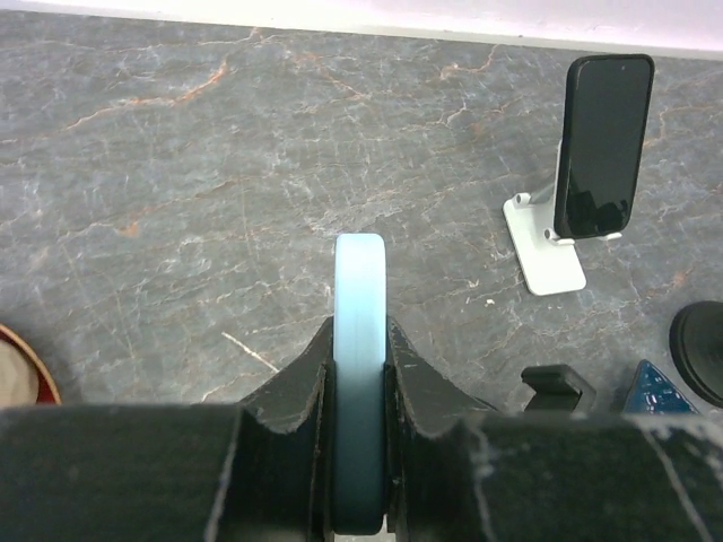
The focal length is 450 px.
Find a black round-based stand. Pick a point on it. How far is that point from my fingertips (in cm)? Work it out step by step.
Where the fingertips would meet: pixel (363, 328), depth ≈ 14.9 cm
Black round-based stand: pixel (696, 330), depth ≈ 44.9 cm
Ahead = object depth − fingertip depth = 44.9 − 14.9 = 30.0 cm
Right of the fingertips ≈ 33.8 cm
Down from the fingertips ≈ 4.0 cm
Total distance = √(ahead² + right² + down²) = √(30.0² + 33.8² + 4.0²) = 45.4 cm
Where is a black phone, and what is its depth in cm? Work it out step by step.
Location: (611, 85)
Edge pixels: (595, 236), (612, 55)
Size in pixels = √((612 − 595)² + (236 − 55)²) = 182 px
Real size ≈ 14.8 cm
Depth = focal length × real size / size in pixels = 450 × 14.8 / 182 = 36.6 cm
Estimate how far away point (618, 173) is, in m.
0.381
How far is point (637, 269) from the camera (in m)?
0.483
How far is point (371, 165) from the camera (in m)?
0.475
